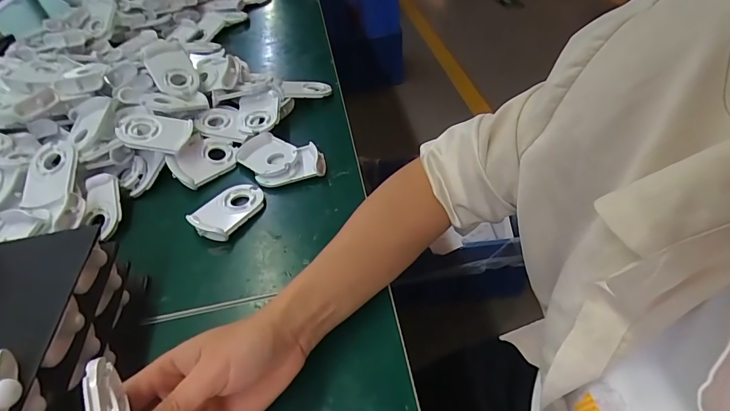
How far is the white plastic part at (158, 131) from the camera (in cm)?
50.2
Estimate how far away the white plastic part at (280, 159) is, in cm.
50.0
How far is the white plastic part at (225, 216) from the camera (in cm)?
45.0
